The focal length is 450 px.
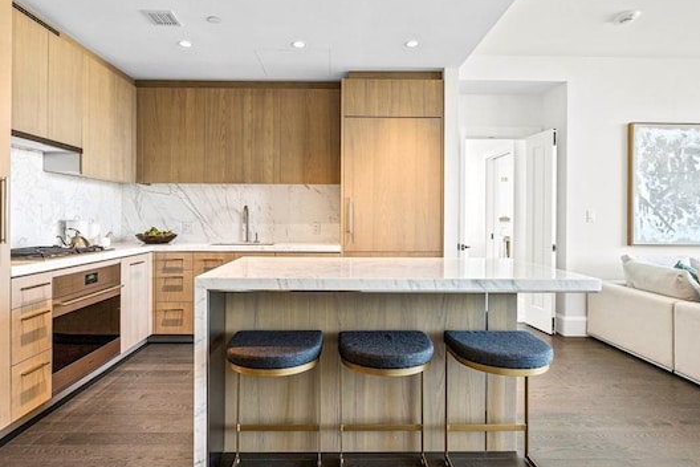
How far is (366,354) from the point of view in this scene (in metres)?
1.78

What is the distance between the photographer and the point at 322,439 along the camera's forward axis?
2185 mm

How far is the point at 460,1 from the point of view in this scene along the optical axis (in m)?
2.75

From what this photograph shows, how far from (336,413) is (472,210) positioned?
555 cm

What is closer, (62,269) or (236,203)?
(62,269)

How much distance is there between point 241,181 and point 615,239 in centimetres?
364

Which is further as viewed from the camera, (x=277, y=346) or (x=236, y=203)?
(x=236, y=203)

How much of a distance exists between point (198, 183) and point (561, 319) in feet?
12.5

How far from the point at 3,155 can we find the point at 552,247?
429 cm

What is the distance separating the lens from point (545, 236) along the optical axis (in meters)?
4.50

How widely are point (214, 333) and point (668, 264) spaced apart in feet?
13.3

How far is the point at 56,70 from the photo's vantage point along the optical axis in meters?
3.01

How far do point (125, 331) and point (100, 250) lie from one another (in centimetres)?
66

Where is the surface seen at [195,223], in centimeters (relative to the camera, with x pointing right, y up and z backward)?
(-159, 10, -463)

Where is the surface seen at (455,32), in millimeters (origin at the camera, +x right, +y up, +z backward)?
(740, 1416, -3214)

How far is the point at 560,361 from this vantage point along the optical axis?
12.1 feet

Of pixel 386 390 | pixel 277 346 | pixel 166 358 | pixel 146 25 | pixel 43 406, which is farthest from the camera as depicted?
pixel 166 358

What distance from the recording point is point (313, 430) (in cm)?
214

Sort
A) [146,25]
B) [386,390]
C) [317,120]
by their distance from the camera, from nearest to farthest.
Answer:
[386,390] < [146,25] < [317,120]

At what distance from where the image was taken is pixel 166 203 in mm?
4594

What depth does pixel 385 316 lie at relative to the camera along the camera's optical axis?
216 centimetres

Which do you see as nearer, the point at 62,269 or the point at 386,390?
the point at 386,390

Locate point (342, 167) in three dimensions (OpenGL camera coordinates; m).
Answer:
(-0.07, 0.58, -4.02)
